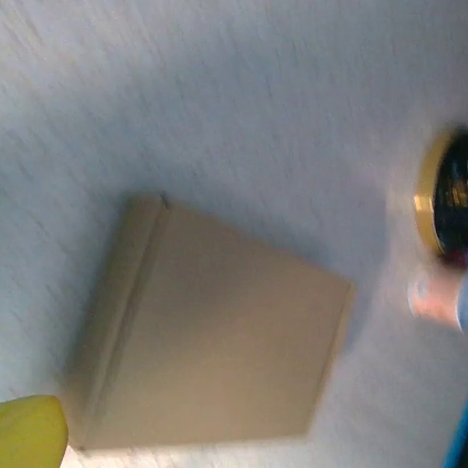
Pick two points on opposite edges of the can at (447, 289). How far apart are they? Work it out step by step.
Physical span ≈ 7.0 cm
Endpoints: (446, 323), (448, 265)
Span in pixels = √((448 − 446)² + (323 − 265)²) = 58 px
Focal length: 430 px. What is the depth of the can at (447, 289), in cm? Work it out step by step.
Distance from the camera = focal length × physical span ÷ span in pixels = 430 × 7.0 ÷ 58 = 51.9 cm
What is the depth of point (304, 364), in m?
0.341
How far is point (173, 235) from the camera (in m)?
0.237
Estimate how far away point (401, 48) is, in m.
0.428
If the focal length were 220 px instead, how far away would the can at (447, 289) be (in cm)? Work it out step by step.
Distance from the camera = focal length × physical span ÷ span in pixels = 220 × 7.0 ÷ 58 = 26.6 cm
